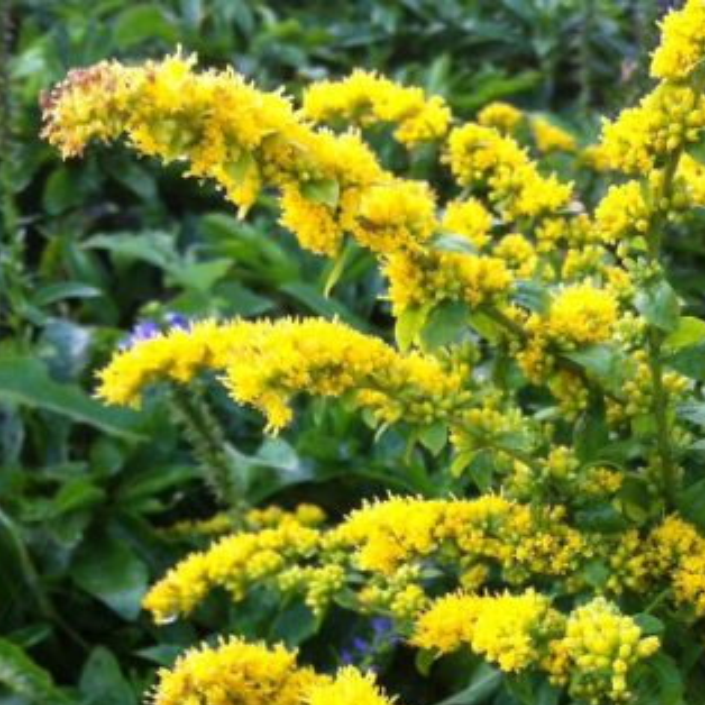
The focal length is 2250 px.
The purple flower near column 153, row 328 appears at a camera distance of 843 mm.
